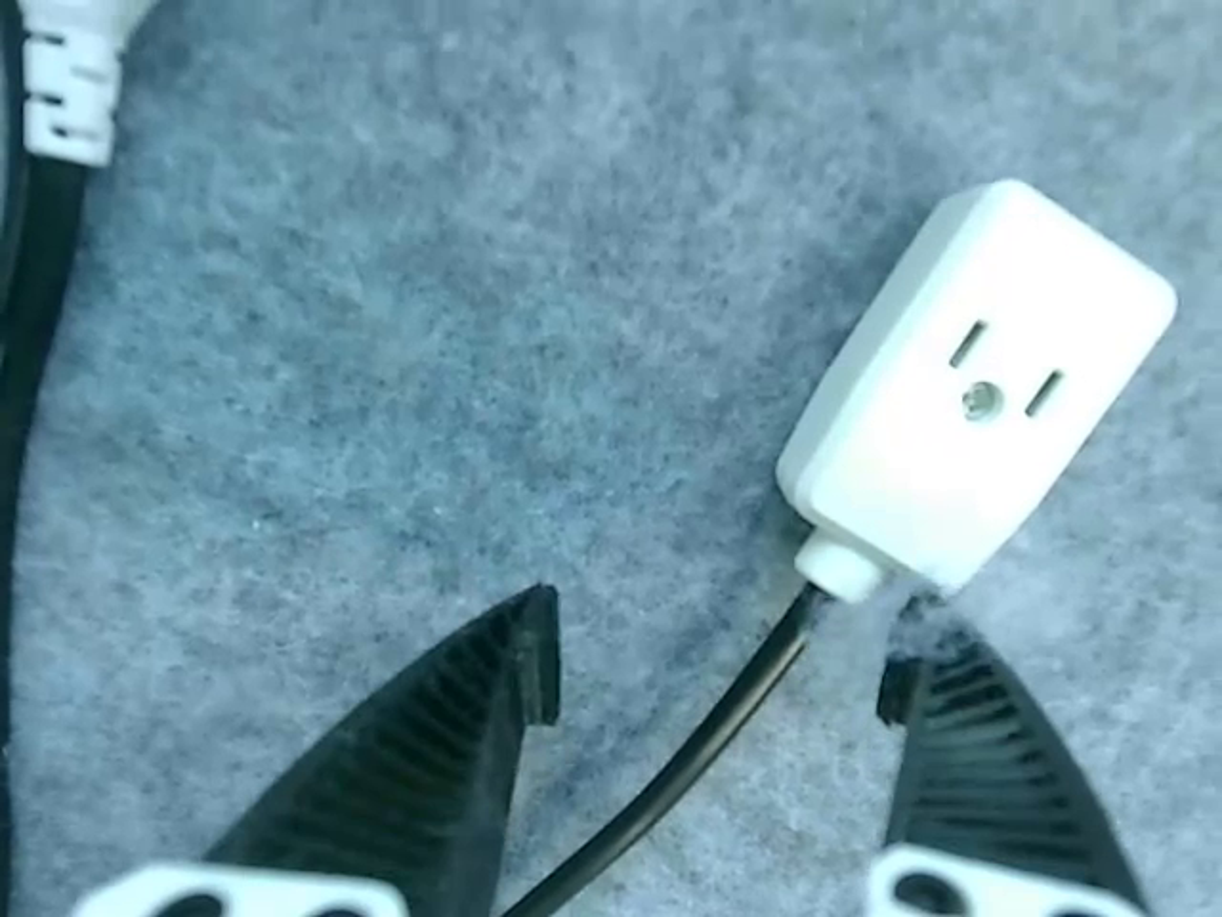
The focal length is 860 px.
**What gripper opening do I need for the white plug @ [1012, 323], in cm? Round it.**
3 cm

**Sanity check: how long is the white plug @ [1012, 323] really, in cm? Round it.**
6 cm

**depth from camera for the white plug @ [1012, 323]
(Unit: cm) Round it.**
11 cm

